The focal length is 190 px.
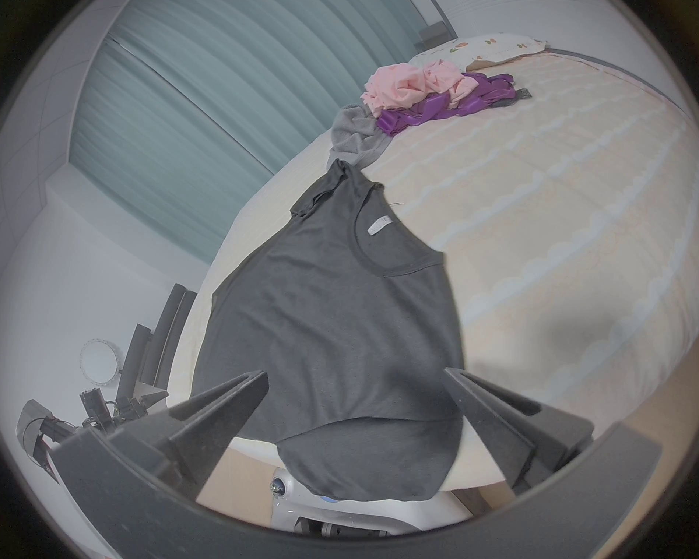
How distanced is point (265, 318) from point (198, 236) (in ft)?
7.943

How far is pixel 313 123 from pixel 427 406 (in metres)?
1.670

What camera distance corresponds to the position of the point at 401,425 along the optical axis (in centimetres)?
11.1

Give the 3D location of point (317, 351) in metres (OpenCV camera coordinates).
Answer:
(-0.034, 0.078, 0.196)

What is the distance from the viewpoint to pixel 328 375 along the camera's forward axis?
0.174m

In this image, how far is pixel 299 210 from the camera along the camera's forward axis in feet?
1.284

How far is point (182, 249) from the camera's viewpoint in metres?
2.004

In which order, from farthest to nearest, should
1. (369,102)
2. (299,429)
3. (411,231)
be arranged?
(369,102) → (411,231) → (299,429)

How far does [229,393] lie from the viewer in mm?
62

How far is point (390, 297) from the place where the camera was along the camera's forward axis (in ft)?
0.589

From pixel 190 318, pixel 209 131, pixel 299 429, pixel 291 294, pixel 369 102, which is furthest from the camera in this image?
pixel 209 131

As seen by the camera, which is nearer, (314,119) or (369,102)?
(369,102)

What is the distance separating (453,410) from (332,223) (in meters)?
0.282

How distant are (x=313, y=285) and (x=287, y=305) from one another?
5.3cm

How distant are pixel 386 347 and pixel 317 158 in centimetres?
73.9

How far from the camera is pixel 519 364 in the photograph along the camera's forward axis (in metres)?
0.093

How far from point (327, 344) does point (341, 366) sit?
0.031m

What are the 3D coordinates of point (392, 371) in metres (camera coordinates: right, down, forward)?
(0.034, 0.074, 0.142)

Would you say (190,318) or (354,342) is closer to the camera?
(354,342)

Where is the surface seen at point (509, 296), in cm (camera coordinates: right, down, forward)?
(12.0, 1.3, 11.7)

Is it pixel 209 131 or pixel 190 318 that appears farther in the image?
pixel 209 131

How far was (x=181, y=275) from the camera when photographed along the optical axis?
1939 mm

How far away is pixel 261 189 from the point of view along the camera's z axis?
1.234m
